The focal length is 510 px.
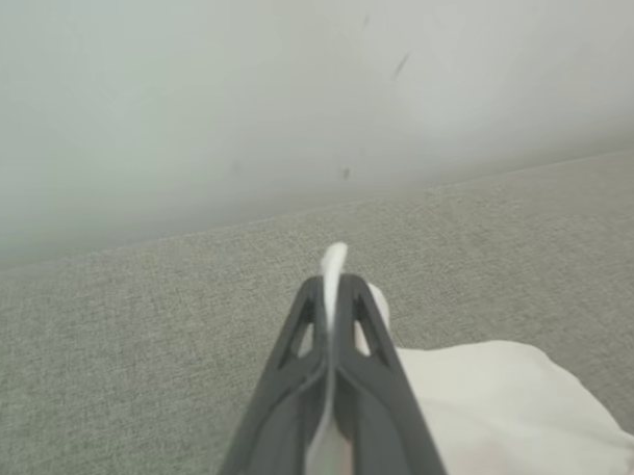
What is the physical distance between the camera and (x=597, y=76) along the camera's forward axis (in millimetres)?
459

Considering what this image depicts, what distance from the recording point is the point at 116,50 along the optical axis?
296mm

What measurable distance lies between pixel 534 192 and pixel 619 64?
25.8 cm

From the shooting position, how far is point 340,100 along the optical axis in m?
0.377

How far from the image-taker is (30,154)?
1.033ft

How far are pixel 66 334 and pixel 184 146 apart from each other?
0.661 feet

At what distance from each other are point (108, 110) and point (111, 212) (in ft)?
0.257

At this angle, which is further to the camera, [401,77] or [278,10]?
[401,77]

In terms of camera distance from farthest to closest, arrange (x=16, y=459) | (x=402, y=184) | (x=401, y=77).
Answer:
(x=402, y=184)
(x=401, y=77)
(x=16, y=459)

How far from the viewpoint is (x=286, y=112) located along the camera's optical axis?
1.200 feet

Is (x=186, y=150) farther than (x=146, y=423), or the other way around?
(x=186, y=150)

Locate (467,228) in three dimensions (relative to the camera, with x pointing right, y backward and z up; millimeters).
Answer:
(78, -259, 4)

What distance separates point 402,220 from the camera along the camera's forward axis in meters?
0.257

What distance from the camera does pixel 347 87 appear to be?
372 millimetres

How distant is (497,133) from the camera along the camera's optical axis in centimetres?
46.0

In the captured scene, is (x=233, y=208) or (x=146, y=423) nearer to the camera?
(x=146, y=423)

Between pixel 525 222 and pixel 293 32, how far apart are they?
0.188 m

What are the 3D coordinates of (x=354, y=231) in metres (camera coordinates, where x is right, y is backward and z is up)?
(0.018, -0.246, 0.003)

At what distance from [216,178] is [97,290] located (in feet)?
0.638

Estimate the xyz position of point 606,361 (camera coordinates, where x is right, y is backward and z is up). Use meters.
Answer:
(0.119, -0.197, -0.051)

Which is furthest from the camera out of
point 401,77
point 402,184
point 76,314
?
point 402,184

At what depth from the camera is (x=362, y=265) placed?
225 mm

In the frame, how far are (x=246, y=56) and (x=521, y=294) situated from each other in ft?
0.733
